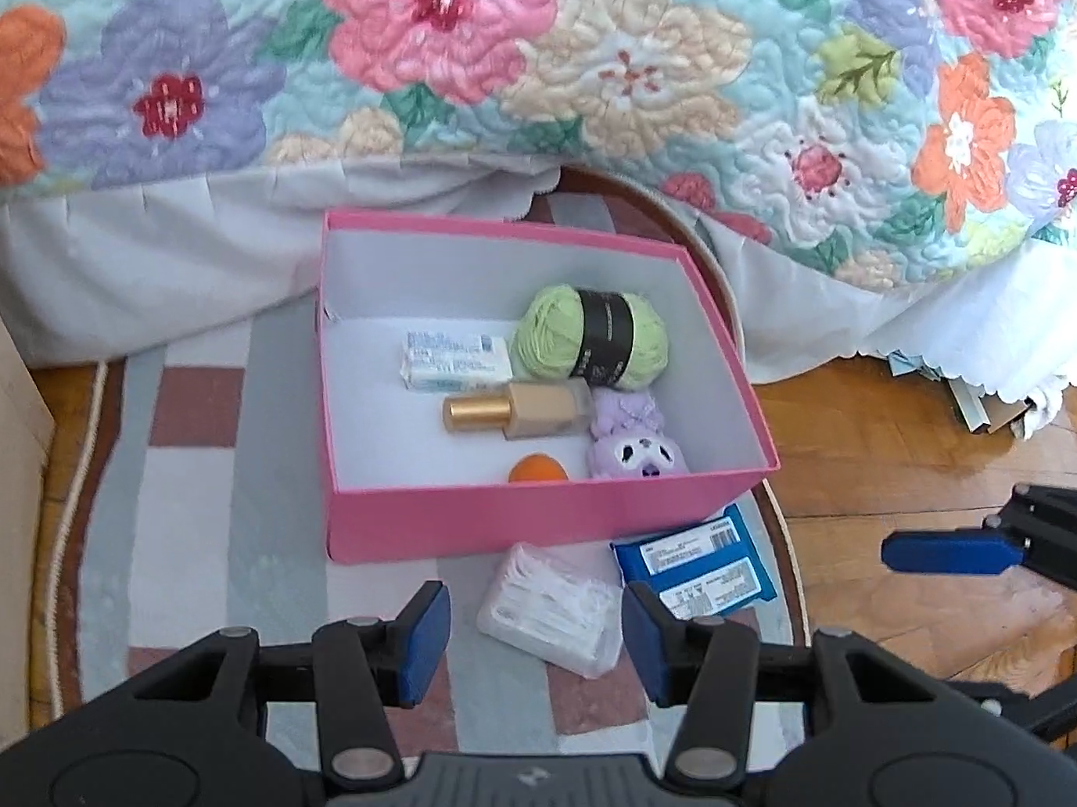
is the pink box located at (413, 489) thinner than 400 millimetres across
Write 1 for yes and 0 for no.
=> 1
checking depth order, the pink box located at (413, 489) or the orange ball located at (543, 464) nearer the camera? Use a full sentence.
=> When the pink box located at (413, 489) and the orange ball located at (543, 464) are compared by distance to the camera, the closer is the pink box.
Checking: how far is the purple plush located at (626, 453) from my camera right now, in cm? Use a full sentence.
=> The depth of the purple plush located at (626, 453) is 42.9 centimetres.
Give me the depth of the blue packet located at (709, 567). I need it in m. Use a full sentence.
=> The blue packet located at (709, 567) sits 0.420 metres from the camera.
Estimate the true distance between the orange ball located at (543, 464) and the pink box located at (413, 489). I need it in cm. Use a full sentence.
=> The real-world distance between the orange ball located at (543, 464) and the pink box located at (413, 489) is approximately 14.3 centimetres.
